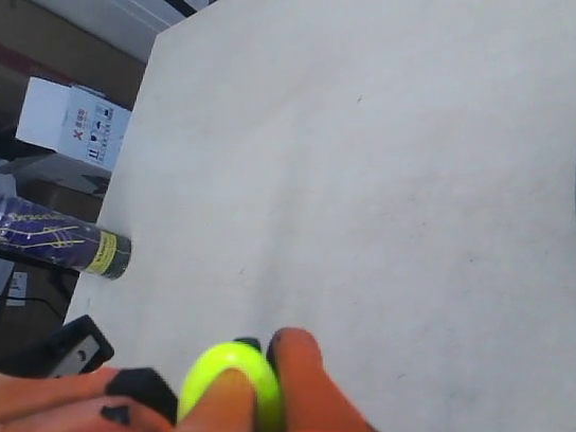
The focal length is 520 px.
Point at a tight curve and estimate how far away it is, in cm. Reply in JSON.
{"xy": [239, 365], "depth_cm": 9.9}
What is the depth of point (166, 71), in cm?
83.7
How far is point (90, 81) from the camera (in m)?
1.866
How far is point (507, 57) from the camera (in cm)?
37.8
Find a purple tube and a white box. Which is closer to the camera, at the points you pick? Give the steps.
Purple tube: at (32, 238), depth ≈ 62.5 cm
White box: at (74, 121), depth ≈ 162.2 cm
Comparison: 62.5 < 162.2
Answer: purple tube
